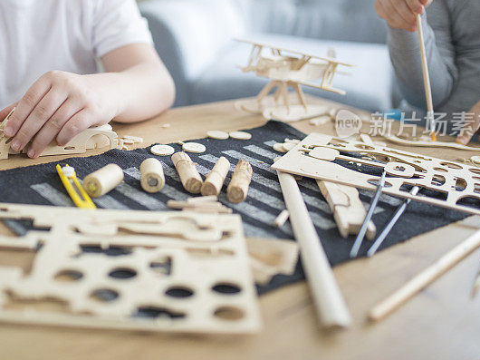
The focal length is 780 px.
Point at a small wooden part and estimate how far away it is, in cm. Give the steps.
Position in the image: (313, 258)
Edges: (281, 171), (339, 327)
Apparent size = √((339 − 281)² + (327 − 171)²) = 166 px
Actual size ≈ 11.9 cm
Distance from the camera = focal length × actual size ÷ apparent size = 780 × 11.9 ÷ 166 = 55.9 cm
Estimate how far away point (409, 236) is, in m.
0.63
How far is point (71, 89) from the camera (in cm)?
75.8
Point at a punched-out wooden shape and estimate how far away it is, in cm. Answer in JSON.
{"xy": [97, 271], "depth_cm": 53.1}
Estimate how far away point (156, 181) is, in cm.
67.9
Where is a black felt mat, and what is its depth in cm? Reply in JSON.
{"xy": [249, 212], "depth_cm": 64.6}
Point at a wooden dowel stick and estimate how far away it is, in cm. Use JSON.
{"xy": [422, 48], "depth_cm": 90.0}
